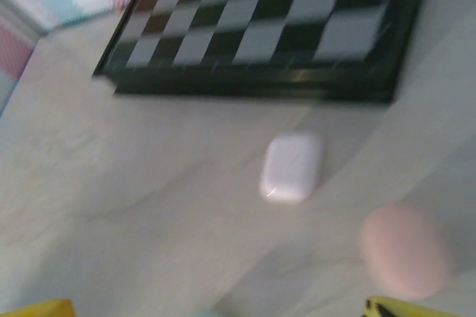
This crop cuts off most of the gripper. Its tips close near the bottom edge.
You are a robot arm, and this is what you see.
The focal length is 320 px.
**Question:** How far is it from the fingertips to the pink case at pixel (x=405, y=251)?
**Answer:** about 0.154 metres

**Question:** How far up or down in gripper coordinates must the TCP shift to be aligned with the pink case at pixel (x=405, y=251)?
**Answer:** down by 0.044 metres

